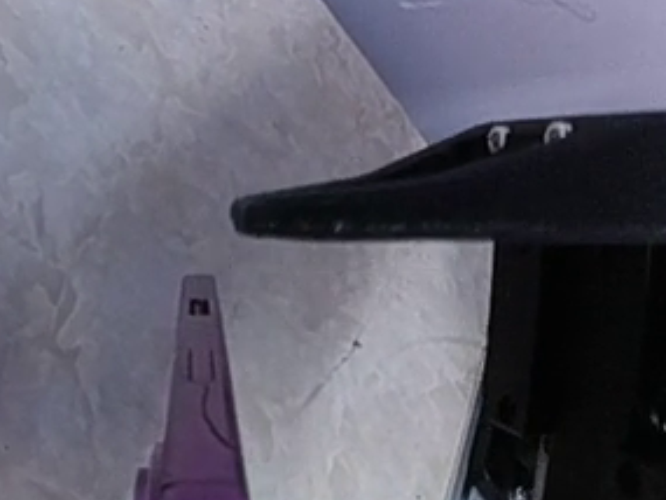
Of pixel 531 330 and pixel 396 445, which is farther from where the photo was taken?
pixel 396 445

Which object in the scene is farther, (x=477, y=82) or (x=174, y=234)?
(x=477, y=82)

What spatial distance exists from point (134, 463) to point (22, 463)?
1.79 inches

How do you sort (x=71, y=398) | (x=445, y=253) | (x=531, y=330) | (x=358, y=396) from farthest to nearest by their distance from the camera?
1. (x=445, y=253)
2. (x=358, y=396)
3. (x=71, y=398)
4. (x=531, y=330)

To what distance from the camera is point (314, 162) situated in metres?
0.463

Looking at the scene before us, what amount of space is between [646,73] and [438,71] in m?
0.172

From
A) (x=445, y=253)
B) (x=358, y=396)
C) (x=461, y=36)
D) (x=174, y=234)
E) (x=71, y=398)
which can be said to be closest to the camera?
(x=71, y=398)

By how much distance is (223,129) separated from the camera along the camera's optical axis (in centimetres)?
40.5

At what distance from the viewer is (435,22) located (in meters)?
0.651

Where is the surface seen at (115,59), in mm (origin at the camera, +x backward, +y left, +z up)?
(-361, 97, 88)

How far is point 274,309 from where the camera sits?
37.3 cm

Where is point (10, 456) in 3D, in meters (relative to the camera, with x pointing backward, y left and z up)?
(-0.233, 0.097, -0.063)

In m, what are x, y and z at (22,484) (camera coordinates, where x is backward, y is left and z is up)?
(-0.232, 0.093, -0.072)

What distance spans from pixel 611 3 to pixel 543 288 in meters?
0.501

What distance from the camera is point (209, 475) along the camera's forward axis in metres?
0.072

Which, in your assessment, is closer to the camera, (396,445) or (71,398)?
(71,398)

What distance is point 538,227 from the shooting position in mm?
134

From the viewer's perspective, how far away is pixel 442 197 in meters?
0.133

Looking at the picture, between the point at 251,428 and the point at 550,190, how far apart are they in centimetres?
22.2

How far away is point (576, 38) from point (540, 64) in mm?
36

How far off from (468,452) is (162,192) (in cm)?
24.1

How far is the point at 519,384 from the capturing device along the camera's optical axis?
18.3 centimetres

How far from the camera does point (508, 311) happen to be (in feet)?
0.622
